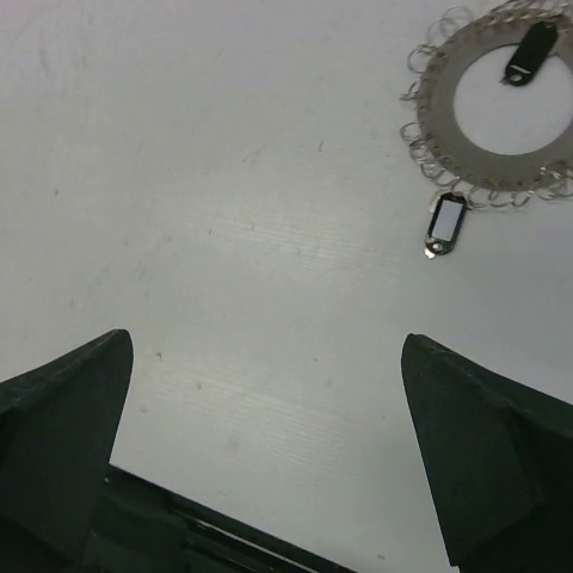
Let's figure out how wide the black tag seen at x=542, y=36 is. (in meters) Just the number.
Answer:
0.021
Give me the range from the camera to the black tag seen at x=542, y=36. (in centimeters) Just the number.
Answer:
34.1
